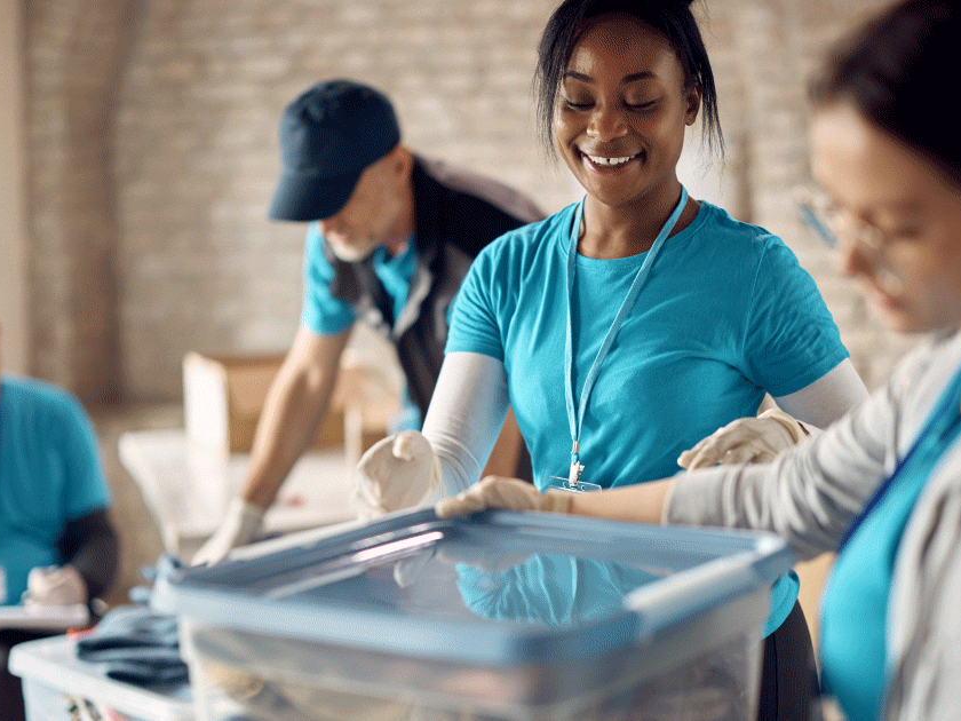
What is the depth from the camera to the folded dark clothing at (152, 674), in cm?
149.3
